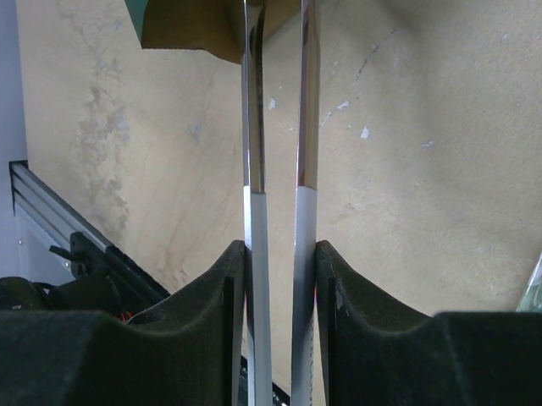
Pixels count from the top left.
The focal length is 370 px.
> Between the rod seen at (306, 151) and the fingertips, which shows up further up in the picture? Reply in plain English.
The rod seen at (306, 151) is further up in the picture.
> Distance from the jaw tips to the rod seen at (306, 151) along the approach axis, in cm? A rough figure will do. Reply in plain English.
The rod seen at (306, 151) is 2 cm ahead.
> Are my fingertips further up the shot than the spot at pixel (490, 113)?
No.
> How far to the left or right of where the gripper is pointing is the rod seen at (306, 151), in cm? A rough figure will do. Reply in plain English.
1 cm to the right.
